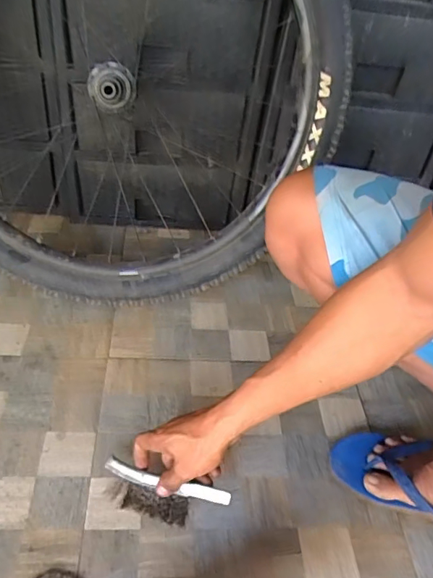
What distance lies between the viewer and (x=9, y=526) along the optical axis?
564 mm

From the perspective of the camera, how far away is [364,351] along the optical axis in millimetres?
445

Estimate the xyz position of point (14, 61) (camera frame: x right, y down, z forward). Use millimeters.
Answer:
(-302, -337, 722)

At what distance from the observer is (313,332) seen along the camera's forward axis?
1.528 feet

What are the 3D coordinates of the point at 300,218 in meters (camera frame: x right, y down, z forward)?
(0.094, -0.077, 0.541)

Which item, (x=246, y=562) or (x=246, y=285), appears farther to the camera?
(x=246, y=285)

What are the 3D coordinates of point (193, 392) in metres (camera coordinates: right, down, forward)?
(-0.035, 0.161, 0.734)

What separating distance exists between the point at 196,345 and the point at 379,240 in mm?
390

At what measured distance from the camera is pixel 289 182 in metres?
0.556

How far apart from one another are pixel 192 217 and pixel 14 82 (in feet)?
1.408

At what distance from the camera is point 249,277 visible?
3.069 ft

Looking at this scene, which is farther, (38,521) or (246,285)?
(246,285)

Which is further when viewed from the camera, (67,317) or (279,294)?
(279,294)

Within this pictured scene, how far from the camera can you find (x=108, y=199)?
98.9cm

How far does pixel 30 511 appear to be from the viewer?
578mm

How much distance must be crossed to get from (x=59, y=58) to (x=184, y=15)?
21.9 centimetres

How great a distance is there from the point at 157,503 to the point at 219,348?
0.958ft

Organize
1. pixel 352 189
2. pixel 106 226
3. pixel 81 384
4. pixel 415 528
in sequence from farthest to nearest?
1. pixel 106 226
2. pixel 81 384
3. pixel 415 528
4. pixel 352 189

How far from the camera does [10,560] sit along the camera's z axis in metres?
0.536

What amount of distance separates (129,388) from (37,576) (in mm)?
272

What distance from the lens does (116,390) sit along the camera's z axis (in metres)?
0.726

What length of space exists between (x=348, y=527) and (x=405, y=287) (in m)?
0.358

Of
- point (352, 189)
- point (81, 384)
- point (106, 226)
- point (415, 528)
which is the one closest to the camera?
point (352, 189)
